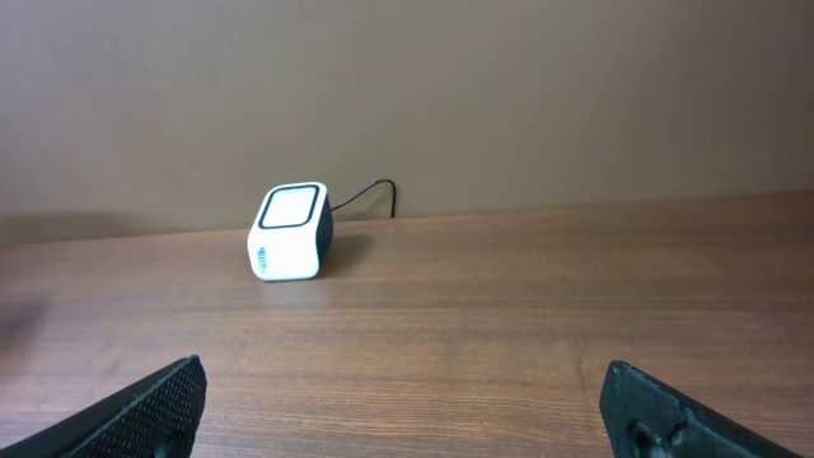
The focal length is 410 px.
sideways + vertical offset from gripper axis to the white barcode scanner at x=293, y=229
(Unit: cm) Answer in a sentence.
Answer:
To center the white barcode scanner at x=293, y=229 on the tool axis, the gripper moves 14 cm left and 14 cm down.
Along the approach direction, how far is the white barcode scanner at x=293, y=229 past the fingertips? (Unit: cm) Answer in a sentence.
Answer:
The remaining forward travel before the fingers are even with the white barcode scanner at x=293, y=229 is 38 cm.
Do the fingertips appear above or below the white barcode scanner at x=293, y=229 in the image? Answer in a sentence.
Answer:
The fingertips appear below the white barcode scanner at x=293, y=229 in the image.
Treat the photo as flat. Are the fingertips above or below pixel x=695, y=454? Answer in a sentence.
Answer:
The fingertips appear above pixel x=695, y=454 in the photo.
